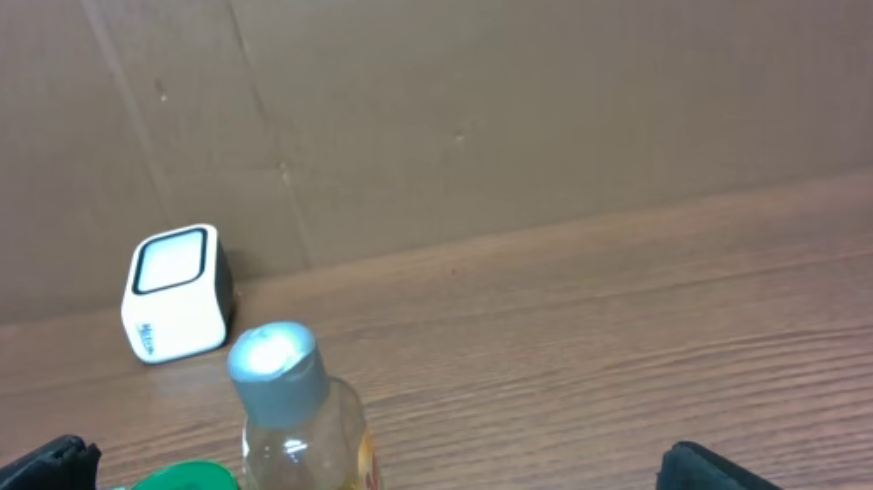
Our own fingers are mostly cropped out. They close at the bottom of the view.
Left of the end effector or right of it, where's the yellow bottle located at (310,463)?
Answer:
Left
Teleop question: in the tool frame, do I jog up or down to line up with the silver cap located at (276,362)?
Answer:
Down
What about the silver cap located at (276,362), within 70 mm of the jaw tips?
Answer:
No
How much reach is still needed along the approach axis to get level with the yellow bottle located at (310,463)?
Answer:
2.9 in
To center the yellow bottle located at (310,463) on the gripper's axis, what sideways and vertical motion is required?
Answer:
1.1 in to the left, 2.8 in down
